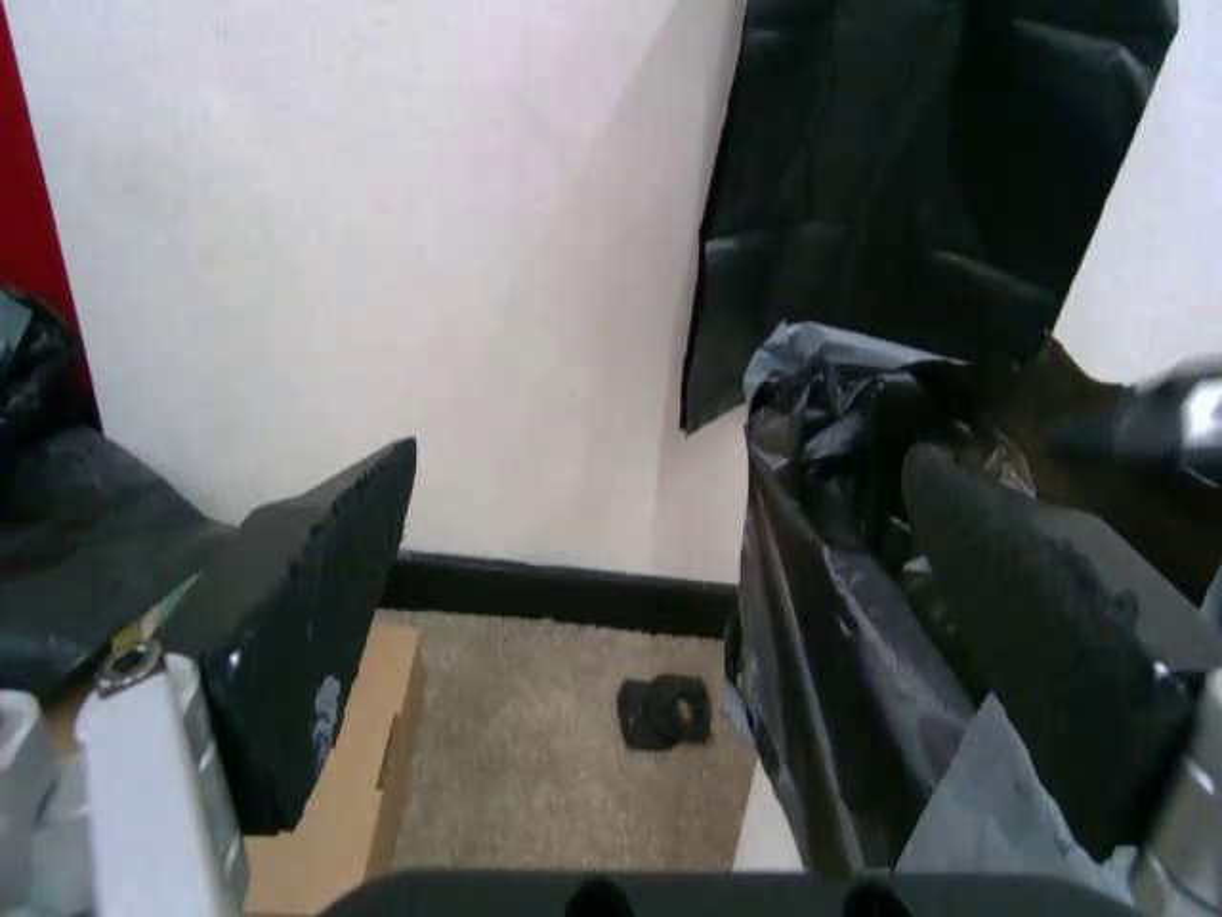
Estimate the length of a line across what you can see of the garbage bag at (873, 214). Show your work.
True size: about 26.5 cm
Edges: (705, 214), (1098, 214)
Size in pixels = 1098 - 705 = 393 px
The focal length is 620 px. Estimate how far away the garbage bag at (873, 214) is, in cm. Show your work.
Depth = focal length * true size / size in pixels = 620 * 26.5 / 393 = 41.8 cm
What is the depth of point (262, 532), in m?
0.088
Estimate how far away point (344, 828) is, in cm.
39.9
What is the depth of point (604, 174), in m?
0.466
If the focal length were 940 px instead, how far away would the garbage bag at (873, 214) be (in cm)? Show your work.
Depth = focal length * true size / size in pixels = 940 * 26.5 / 393 = 63.4 cm
